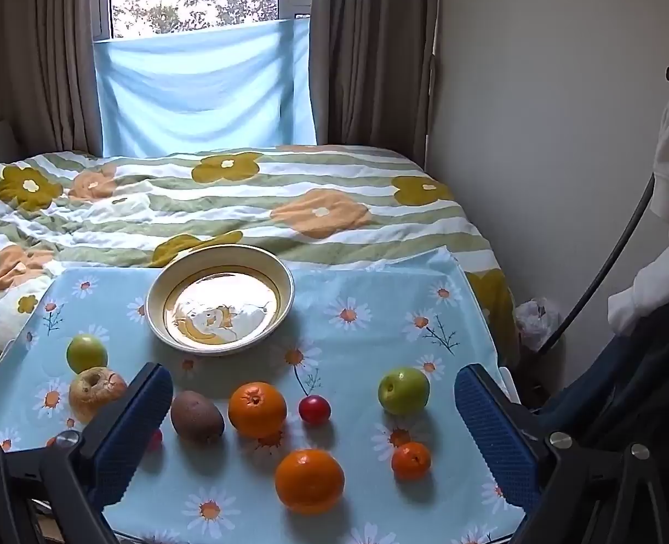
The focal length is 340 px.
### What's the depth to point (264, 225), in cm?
Maybe 91.9cm.

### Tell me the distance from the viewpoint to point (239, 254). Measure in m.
0.492m.

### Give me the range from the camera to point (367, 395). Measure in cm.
Point (367, 395) sits about 35.7cm away.

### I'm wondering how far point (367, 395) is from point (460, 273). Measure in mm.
It comes to 259mm.

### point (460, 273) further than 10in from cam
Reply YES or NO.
YES

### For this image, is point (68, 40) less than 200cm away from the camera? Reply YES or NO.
YES

